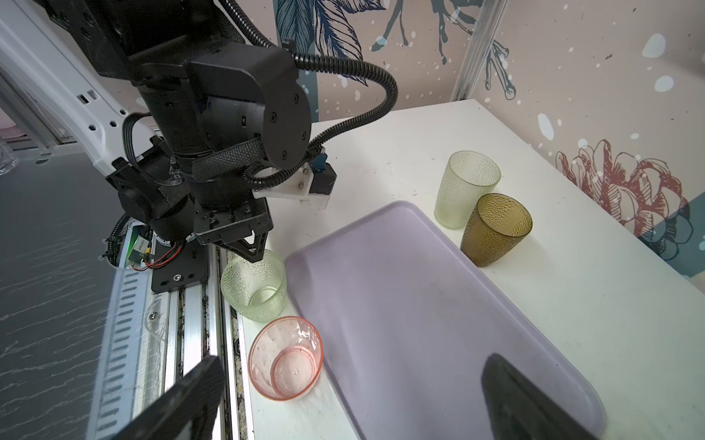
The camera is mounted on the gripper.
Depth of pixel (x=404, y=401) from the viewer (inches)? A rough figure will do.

12

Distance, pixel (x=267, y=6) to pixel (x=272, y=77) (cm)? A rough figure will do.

50

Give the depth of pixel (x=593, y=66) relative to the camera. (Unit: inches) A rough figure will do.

20

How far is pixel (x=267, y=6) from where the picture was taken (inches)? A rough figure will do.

21

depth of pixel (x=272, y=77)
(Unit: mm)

158

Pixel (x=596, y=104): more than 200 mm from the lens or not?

Yes.

